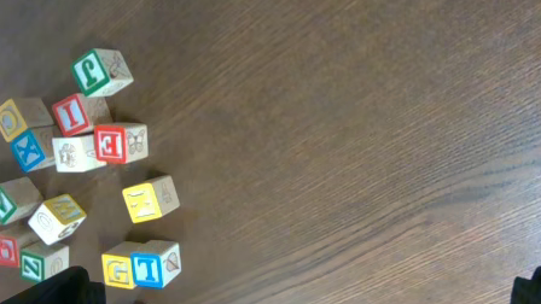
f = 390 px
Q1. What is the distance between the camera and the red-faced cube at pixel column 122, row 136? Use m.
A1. 0.321 metres.

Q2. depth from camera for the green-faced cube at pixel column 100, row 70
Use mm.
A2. 314 millimetres.

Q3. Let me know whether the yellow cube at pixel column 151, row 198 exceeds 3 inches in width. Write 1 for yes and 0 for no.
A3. 0

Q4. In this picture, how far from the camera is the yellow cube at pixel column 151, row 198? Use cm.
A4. 32.2 centimetres.

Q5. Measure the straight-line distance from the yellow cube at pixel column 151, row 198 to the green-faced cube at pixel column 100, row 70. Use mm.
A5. 111 millimetres.

